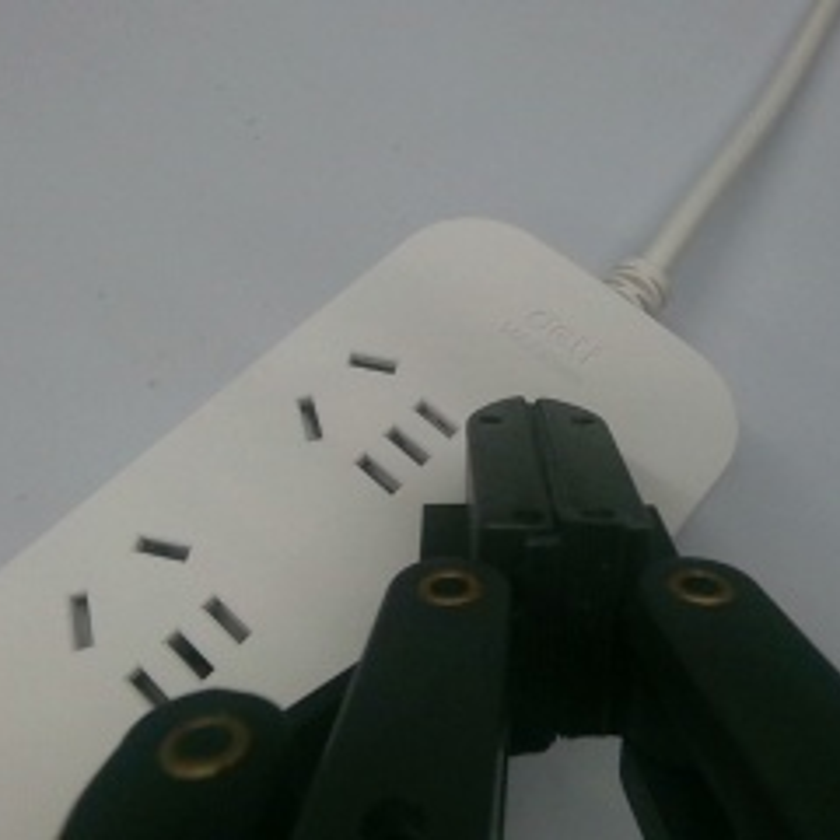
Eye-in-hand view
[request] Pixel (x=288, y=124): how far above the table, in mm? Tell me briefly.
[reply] Pixel (x=288, y=124) is 0 millimetres above the table.
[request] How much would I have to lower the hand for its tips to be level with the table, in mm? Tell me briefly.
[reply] To bring its tips level with the table, the hand must descend 31 millimetres.
